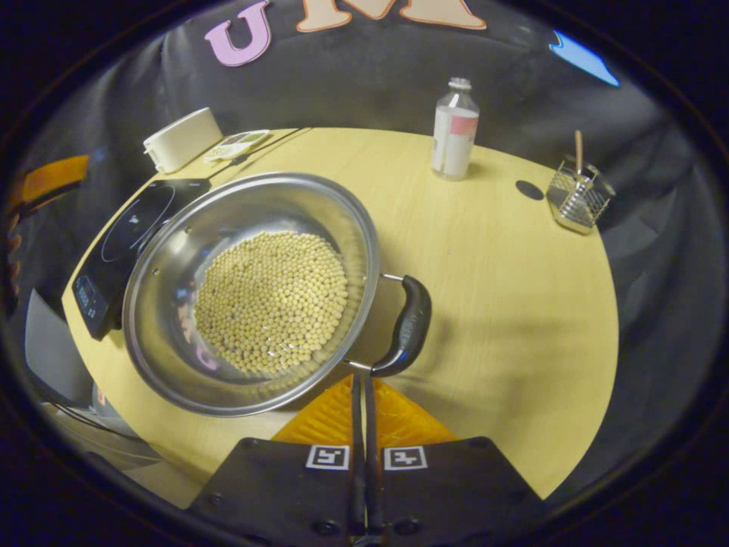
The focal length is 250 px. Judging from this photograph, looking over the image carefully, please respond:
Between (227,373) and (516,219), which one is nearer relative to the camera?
(227,373)

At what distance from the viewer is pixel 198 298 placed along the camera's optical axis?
0.236 meters

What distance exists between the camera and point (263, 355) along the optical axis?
20.2 cm

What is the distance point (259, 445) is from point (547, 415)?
0.263 meters

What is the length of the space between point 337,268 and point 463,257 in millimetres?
147

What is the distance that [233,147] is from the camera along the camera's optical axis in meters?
0.483

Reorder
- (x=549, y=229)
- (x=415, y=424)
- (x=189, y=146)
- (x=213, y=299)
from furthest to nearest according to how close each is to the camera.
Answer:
(x=189, y=146)
(x=549, y=229)
(x=213, y=299)
(x=415, y=424)

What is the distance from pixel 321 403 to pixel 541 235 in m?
0.357

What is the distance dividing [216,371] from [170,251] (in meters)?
0.171

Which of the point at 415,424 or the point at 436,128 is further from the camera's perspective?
the point at 436,128

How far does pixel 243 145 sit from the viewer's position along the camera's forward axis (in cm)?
48.1

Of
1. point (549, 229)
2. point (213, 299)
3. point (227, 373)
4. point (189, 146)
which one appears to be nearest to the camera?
point (227, 373)

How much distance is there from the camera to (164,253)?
0.221 meters

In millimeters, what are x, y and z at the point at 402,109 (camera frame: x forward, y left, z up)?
(408, -82, 404)

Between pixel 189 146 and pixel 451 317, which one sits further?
pixel 189 146

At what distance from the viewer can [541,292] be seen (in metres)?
0.234

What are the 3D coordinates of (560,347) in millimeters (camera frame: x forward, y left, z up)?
(194, -218, -91)

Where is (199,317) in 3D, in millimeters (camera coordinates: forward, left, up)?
(225, 186, -54)

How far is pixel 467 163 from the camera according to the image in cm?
32.7

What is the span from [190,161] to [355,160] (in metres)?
0.533

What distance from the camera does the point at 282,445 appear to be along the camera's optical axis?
0.061m

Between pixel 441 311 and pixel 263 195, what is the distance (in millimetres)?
239

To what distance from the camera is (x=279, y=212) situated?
0.260 metres
